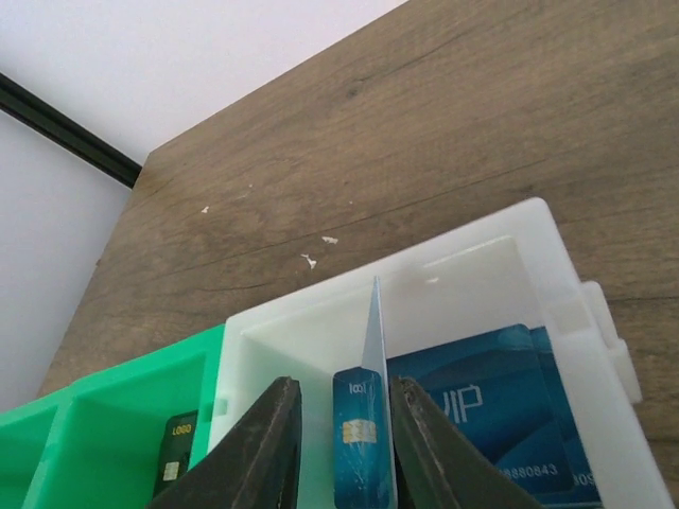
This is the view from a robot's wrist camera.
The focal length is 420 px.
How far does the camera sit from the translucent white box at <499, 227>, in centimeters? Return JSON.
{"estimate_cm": 11.2}
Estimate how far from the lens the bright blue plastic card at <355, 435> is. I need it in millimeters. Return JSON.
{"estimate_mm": 157}
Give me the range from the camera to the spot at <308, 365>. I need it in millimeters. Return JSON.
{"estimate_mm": 169}
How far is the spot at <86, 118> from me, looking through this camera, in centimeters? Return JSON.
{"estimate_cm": 56.7}
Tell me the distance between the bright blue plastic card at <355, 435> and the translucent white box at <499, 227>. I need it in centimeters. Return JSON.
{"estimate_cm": 9.6}
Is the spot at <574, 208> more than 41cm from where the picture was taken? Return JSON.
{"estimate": false}
